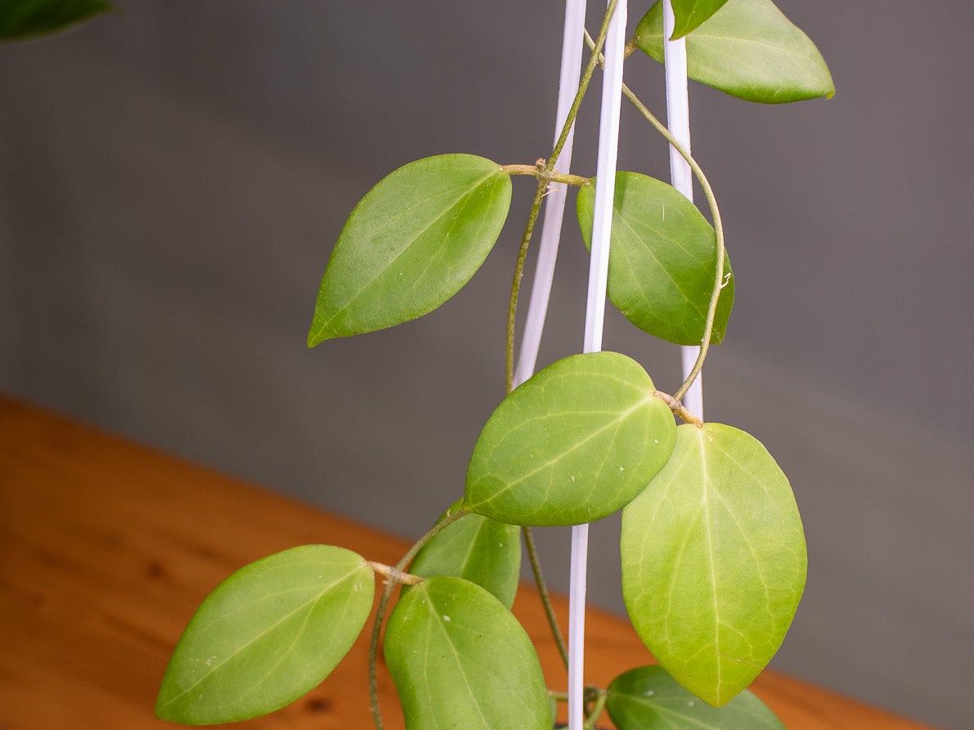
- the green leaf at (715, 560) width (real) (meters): 0.04
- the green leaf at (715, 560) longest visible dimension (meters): 0.06
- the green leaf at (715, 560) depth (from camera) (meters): 0.42
